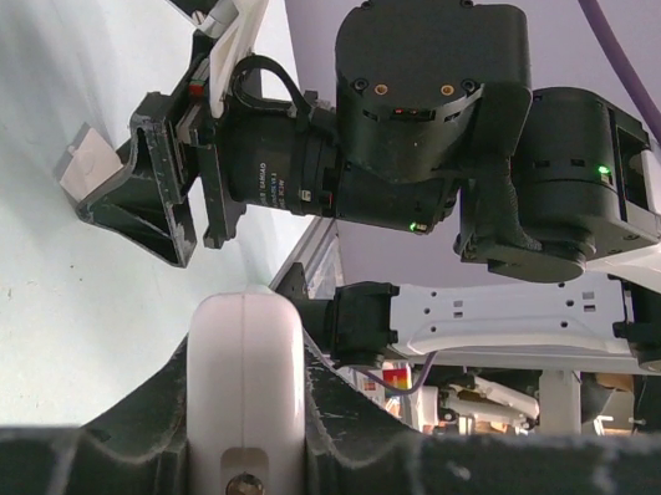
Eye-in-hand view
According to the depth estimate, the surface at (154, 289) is 15.4 inches from the camera.
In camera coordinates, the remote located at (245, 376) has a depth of 2.9 inches.
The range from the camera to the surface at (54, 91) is 11.8 inches.
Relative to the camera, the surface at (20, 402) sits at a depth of 10.4 inches.
